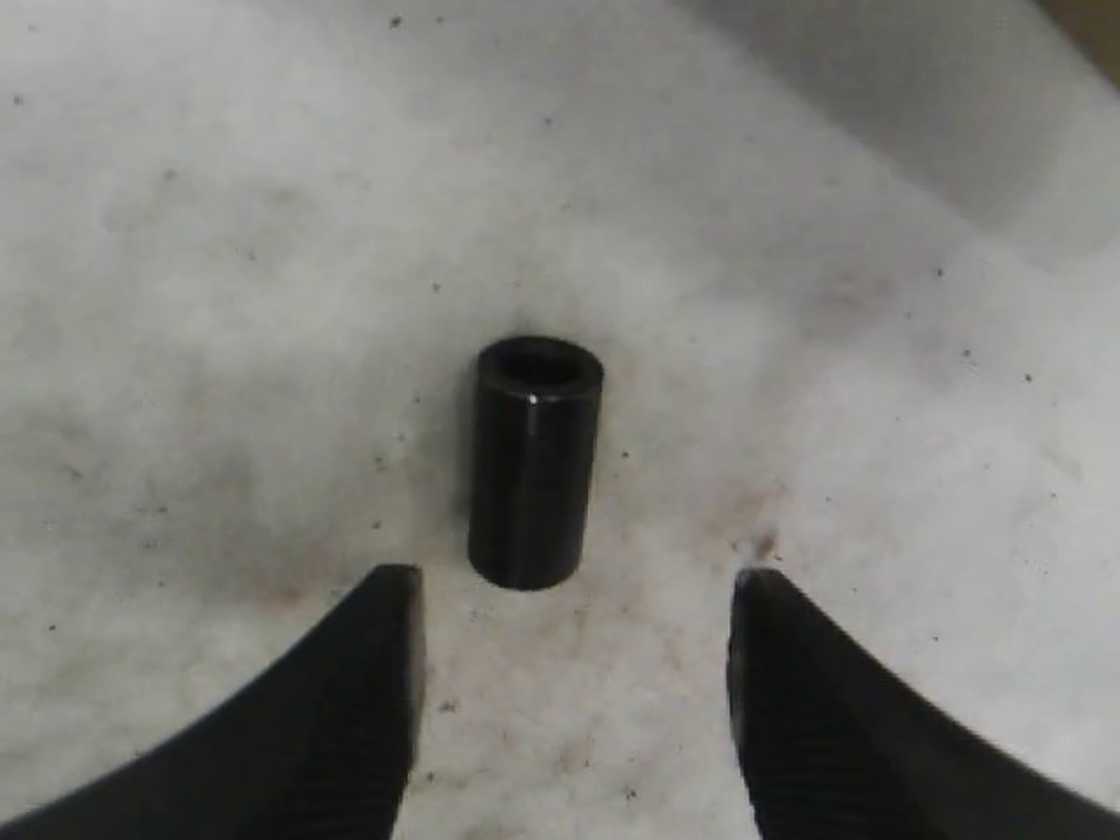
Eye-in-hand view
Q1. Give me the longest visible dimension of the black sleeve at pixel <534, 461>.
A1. In real life, the black sleeve at pixel <534, 461> is about 3.9 cm long.

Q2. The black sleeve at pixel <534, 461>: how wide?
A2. The breadth of the black sleeve at pixel <534, 461> is about 1.8 cm.

